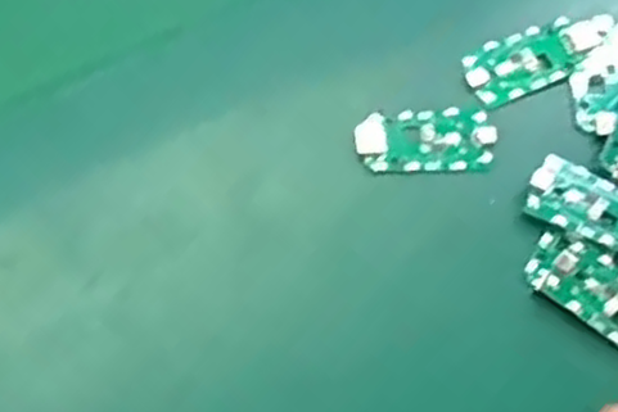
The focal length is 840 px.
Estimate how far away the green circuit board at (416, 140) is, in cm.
39.7
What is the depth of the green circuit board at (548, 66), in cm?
41.4
